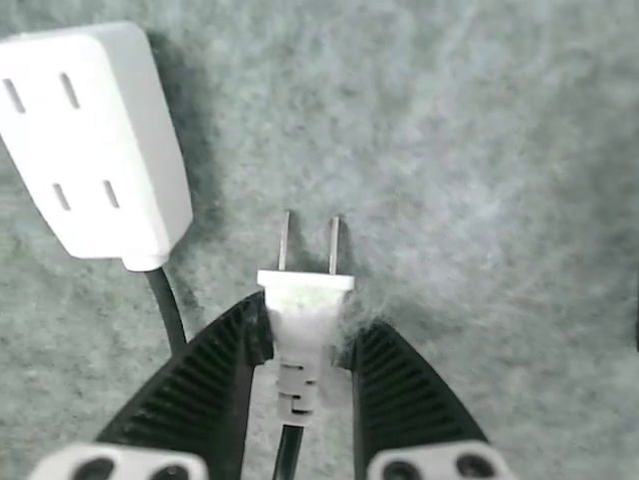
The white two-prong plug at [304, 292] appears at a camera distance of 11.2 centimeters.
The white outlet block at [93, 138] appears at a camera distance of 9.2 centimeters.
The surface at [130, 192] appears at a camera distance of 9.8 centimeters.
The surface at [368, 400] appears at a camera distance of 9.2 centimeters.
